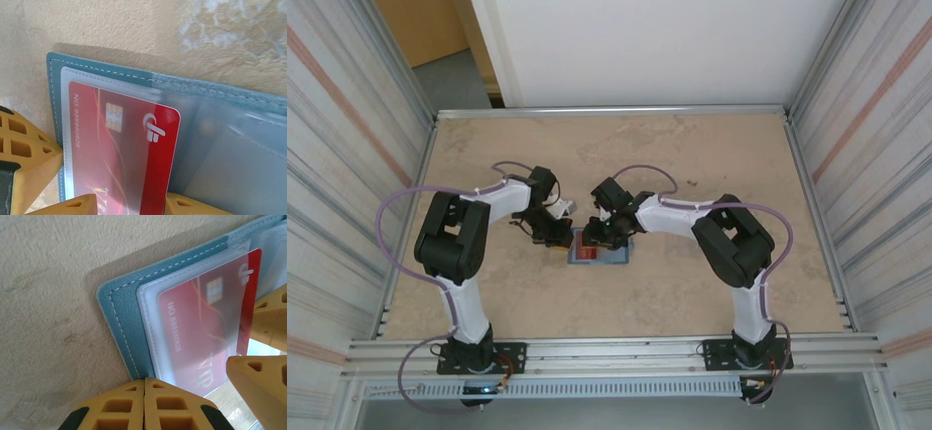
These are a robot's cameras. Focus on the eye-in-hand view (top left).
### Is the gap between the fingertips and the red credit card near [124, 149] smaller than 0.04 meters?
Yes.

